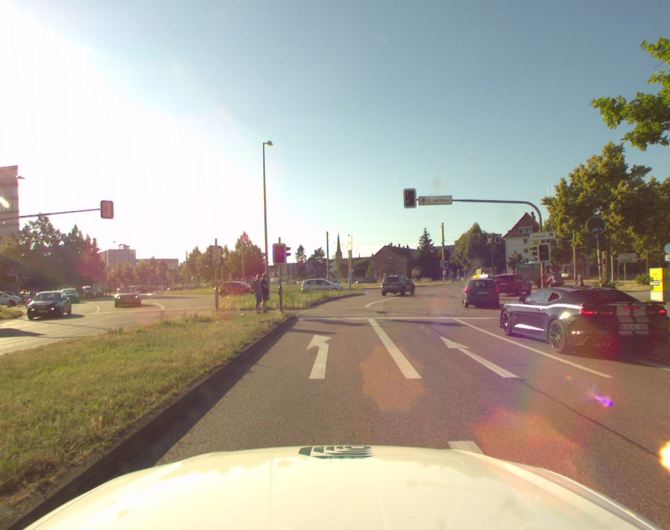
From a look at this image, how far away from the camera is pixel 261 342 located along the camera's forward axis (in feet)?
33.5

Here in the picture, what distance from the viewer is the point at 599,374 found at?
22.6ft

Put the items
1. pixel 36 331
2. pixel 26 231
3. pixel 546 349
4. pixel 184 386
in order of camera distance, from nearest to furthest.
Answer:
pixel 184 386 < pixel 546 349 < pixel 36 331 < pixel 26 231

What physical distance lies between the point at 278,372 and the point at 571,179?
34159mm

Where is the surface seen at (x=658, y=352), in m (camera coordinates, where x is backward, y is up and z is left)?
(-8.47, -1.64, -6.17)

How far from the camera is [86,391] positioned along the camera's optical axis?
5266 mm

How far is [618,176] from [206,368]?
31.7m

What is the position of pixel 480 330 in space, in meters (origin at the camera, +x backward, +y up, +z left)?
(-12.86, -1.88, -4.22)

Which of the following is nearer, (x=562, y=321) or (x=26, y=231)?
(x=562, y=321)

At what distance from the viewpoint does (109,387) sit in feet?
17.7

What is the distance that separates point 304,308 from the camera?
908 inches

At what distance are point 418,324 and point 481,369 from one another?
713 cm

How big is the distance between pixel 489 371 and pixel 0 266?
67625 mm

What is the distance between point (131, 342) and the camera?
9629 mm

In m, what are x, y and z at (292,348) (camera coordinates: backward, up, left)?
(-9.77, -1.83, 0.95)

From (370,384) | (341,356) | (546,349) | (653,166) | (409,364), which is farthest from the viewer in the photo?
(653,166)

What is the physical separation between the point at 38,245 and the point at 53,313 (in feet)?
165

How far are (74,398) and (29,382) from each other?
4.87 ft

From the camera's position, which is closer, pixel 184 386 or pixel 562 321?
pixel 184 386

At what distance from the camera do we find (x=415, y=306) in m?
22.7

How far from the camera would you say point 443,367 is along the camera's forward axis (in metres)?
7.46

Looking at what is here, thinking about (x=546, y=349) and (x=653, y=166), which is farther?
(x=653, y=166)

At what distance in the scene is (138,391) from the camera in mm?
5230
